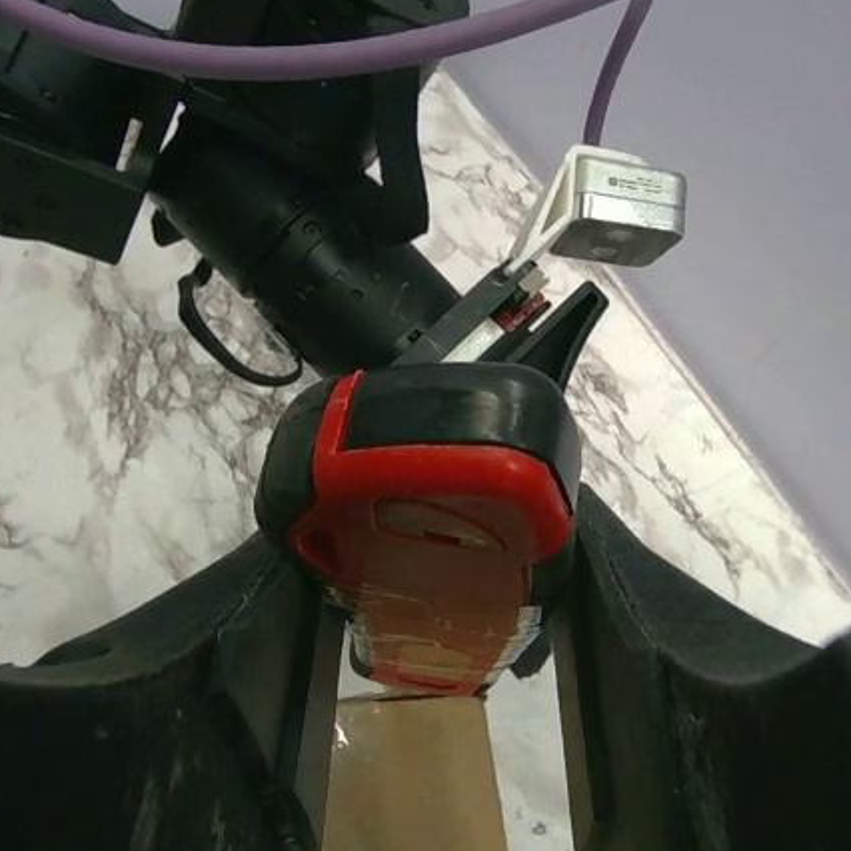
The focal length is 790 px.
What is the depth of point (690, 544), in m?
0.54
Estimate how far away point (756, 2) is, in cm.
51.9
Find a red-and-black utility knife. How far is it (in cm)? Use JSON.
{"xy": [422, 482], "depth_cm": 7.5}
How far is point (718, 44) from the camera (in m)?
0.55
